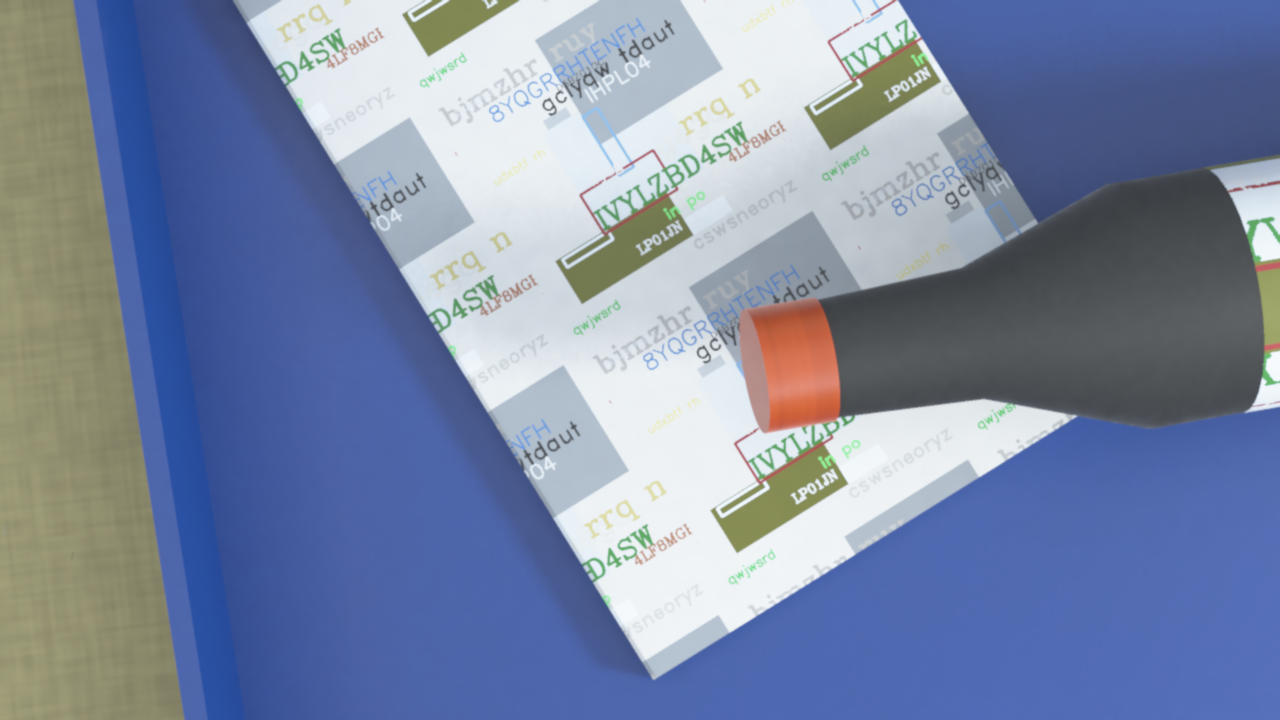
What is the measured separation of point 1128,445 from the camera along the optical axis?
90.3 centimetres

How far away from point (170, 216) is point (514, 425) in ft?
0.342

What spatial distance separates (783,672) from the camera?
900 millimetres

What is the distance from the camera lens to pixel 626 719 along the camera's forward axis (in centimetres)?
89.9

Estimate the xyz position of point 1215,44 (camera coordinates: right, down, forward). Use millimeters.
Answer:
(147, -81, 908)

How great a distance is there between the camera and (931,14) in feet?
2.982

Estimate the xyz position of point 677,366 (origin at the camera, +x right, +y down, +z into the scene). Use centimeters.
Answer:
(0.9, 0.2, 89.2)

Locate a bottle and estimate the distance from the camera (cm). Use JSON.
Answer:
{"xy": [1056, 316], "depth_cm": 83.1}

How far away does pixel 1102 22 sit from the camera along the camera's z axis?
35.78 inches

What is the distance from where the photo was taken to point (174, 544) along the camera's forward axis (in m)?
0.830

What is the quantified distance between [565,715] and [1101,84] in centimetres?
21.1

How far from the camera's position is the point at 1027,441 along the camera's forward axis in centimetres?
89.0

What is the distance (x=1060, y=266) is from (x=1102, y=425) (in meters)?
0.081

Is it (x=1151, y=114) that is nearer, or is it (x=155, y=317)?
(x=155, y=317)

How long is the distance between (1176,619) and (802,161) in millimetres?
150

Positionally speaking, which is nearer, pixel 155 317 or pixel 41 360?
pixel 155 317

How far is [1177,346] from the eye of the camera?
32.62 inches
